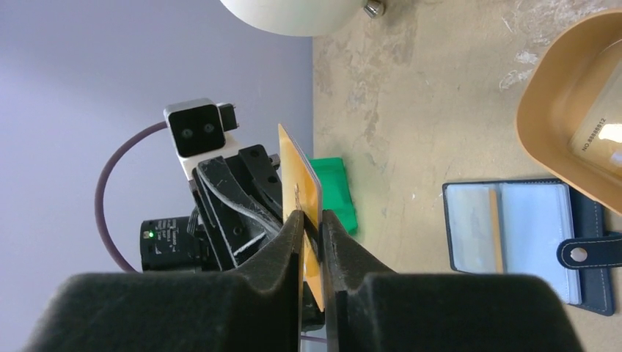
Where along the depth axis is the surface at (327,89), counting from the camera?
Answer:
68.9 centimetres
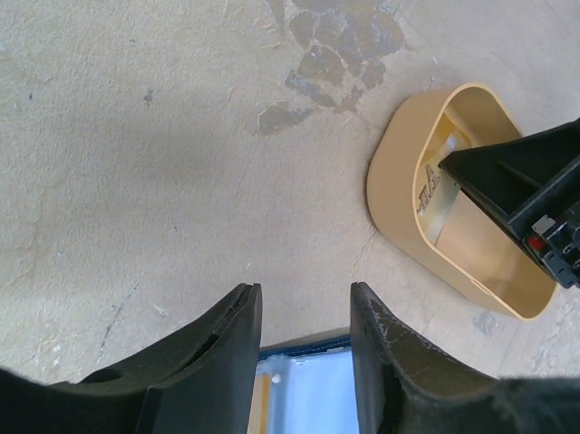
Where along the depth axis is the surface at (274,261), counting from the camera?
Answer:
22.9 centimetres
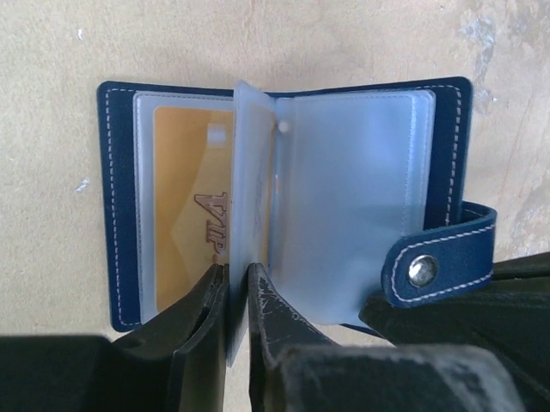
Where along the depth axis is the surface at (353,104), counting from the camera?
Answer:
12.8 centimetres
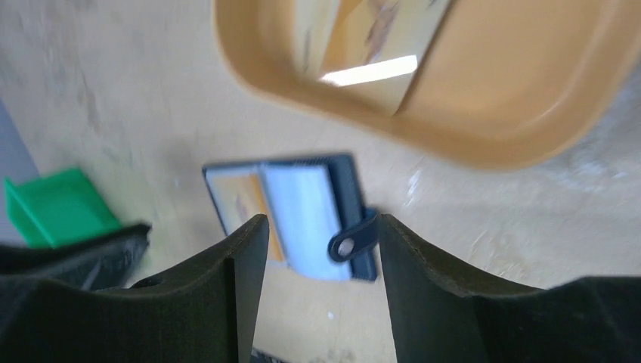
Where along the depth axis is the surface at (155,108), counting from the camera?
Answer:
31.8 centimetres
